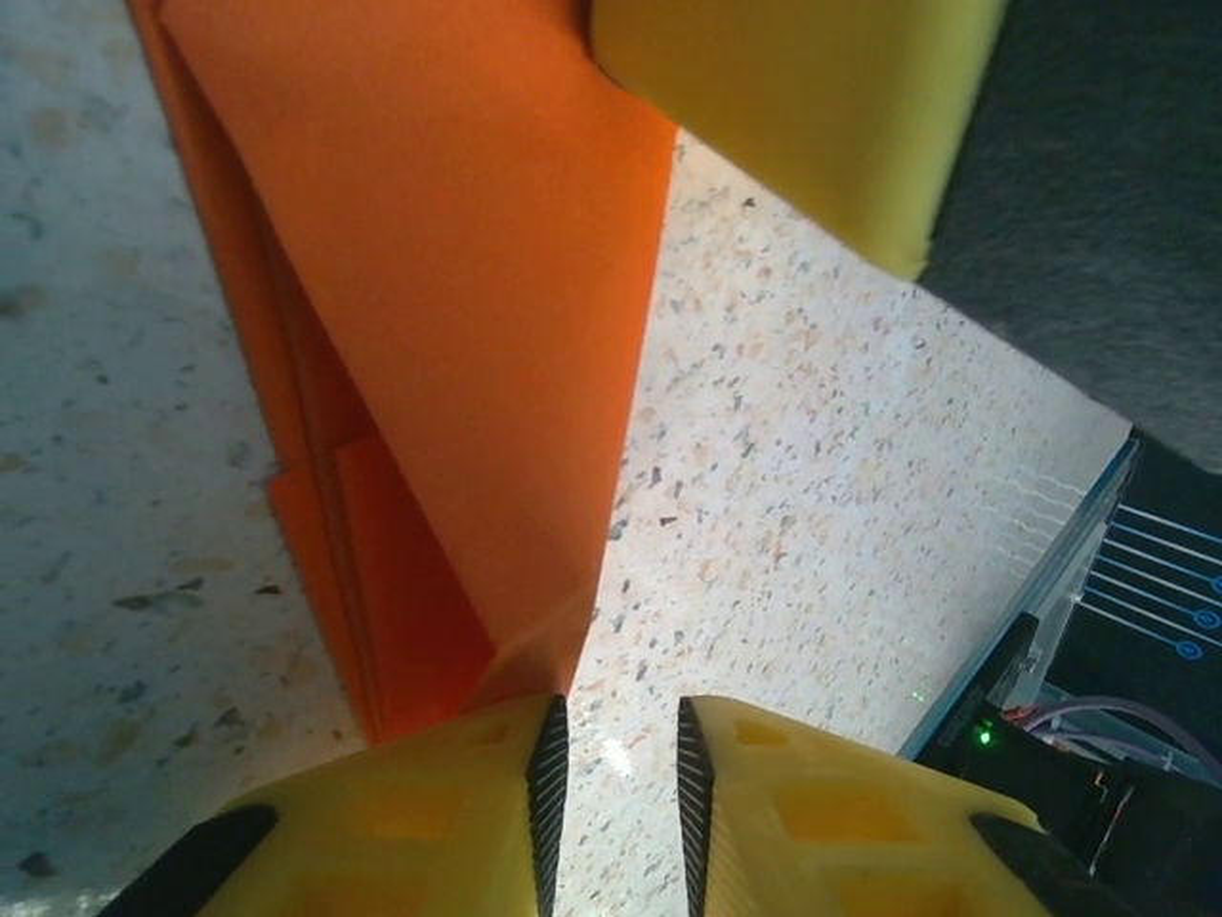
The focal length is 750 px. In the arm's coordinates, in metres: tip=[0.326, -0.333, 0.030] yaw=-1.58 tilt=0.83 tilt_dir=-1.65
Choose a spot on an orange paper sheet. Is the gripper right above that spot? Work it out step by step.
Orange paper sheet: at (430, 191)
Spot straight below the gripper: (540, 669)
Offset right in the image ~ -0.008 m
Offset up in the image ~ 0.063 m
Image right, in the arm's axes = (cos(yaw), sin(yaw)) = (cos(-1.58), sin(-1.58)) = (-0.009, -1.000)
Image up, in the arm's axes = (-sin(yaw), cos(yaw)) = (1.000, -0.009)
Move = offset right * image right + offset up * image up = -0.008 * (-0.009, -1.000) + 0.063 * (1.000, -0.009) = (0.063, 0.007) m
New position = tip + move = (0.326, -0.333) + (0.063, 0.007) = (0.389, -0.326) m
Distance to move = sqrt(0.063**2 + 0.007**2) = 0.063 m
Lined up (within 0.02 m)? 0.063 >= 0.02, so no
